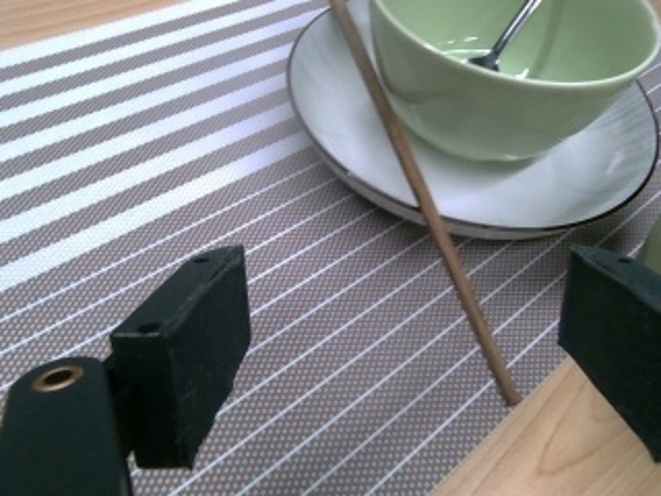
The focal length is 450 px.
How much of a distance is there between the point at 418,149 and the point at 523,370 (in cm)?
11.4

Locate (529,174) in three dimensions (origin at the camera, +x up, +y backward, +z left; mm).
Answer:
(36, -214, -98)

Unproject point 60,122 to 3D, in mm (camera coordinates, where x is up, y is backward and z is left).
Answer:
(62, -231, 133)

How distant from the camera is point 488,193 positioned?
20.6 centimetres

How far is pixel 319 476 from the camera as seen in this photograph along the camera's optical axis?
5.80 inches

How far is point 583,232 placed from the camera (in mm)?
206

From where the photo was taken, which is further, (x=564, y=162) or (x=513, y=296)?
(x=564, y=162)

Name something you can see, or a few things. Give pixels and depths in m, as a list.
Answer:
- striped mat (129, 187): 0.210 m
- chopstick (428, 203): 0.163 m
- white plate (552, 195): 0.206 m

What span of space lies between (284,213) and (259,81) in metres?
0.094

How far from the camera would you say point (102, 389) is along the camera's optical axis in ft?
0.203

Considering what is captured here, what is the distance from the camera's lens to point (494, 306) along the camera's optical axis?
0.183 meters

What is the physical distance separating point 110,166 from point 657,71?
33.8 cm

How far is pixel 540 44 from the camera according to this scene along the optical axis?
23.0 cm

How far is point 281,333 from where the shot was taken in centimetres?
17.4

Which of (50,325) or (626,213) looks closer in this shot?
(50,325)

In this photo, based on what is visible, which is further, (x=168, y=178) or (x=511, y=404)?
(x=168, y=178)

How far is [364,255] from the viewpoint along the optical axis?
0.195 meters

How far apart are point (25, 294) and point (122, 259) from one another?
0.118 ft
